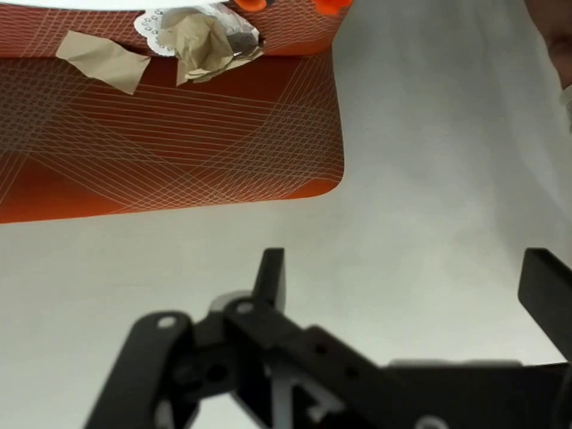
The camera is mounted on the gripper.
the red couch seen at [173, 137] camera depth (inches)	41.7
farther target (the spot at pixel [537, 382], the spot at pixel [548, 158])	spot at pixel [548, 158]
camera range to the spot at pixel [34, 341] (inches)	44.5
